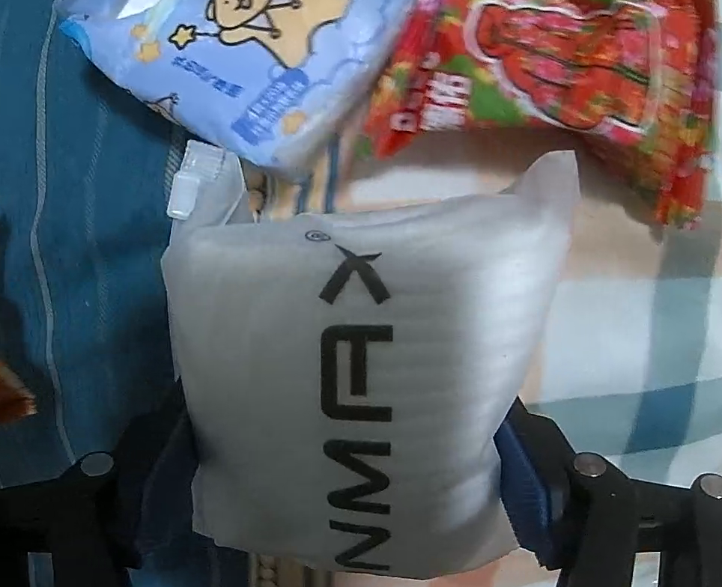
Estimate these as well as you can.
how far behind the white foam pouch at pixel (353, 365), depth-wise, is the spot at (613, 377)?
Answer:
about 2.8 inches
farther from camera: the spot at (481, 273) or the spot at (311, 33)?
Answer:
the spot at (311, 33)
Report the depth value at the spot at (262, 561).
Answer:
about 7.3 inches
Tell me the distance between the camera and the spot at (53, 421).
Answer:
about 7.6 inches
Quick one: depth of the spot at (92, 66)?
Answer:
about 6.3 inches
